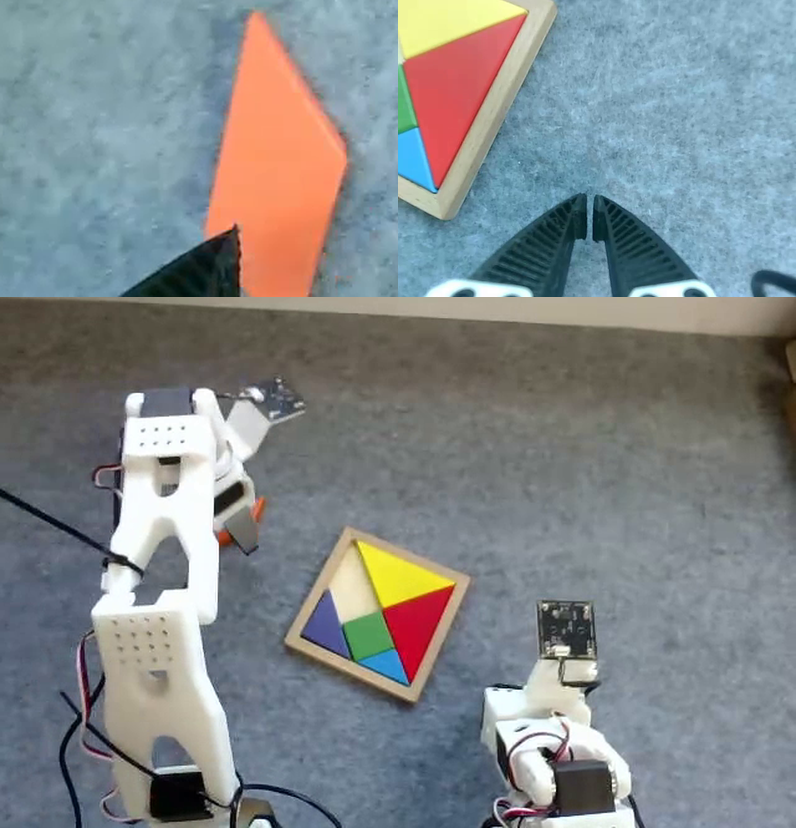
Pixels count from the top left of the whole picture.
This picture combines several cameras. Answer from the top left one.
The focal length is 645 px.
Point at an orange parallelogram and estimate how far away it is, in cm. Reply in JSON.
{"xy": [278, 173], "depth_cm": 13.2}
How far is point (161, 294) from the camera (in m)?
0.107
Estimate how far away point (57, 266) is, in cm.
15.3
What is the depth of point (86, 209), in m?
0.146
